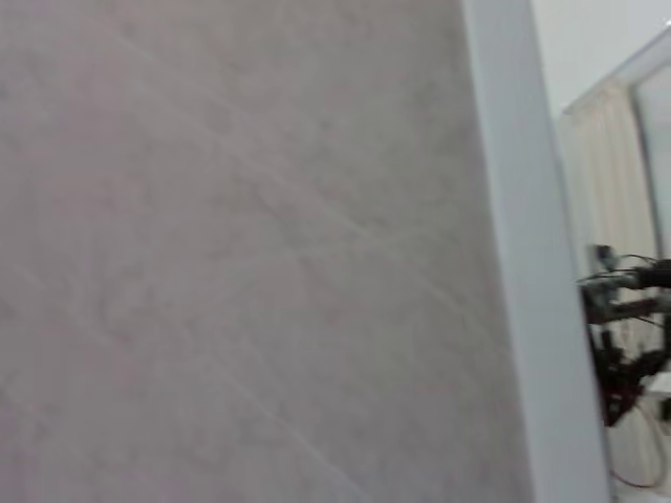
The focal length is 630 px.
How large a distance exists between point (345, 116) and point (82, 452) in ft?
1.02

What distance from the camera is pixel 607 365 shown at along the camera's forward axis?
153.2 cm

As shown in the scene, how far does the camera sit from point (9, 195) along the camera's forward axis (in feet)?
1.56

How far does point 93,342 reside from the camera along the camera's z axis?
45.7cm

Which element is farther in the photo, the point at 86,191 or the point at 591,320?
the point at 591,320

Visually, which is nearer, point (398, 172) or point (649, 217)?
point (398, 172)

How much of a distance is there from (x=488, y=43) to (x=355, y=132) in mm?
134

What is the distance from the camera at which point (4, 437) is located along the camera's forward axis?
1.440 ft

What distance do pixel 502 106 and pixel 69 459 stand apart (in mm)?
415

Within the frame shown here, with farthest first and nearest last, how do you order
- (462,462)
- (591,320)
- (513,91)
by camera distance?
(591,320)
(513,91)
(462,462)

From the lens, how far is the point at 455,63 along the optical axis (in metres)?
0.52

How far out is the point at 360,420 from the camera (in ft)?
1.51

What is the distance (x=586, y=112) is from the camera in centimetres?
267.7

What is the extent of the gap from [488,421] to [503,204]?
0.17m

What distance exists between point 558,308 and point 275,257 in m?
0.22

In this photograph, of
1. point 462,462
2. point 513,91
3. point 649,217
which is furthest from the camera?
point 649,217

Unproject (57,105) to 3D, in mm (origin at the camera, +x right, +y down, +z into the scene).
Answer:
(-219, -114, 493)

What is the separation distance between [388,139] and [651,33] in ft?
7.60

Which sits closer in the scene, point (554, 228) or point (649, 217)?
point (554, 228)

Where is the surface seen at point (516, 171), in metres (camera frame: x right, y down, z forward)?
(0.137, -0.065, 0.503)

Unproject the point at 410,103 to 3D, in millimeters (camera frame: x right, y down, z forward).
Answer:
(55, -121, 514)

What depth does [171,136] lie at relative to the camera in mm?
494

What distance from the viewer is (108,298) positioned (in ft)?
1.52
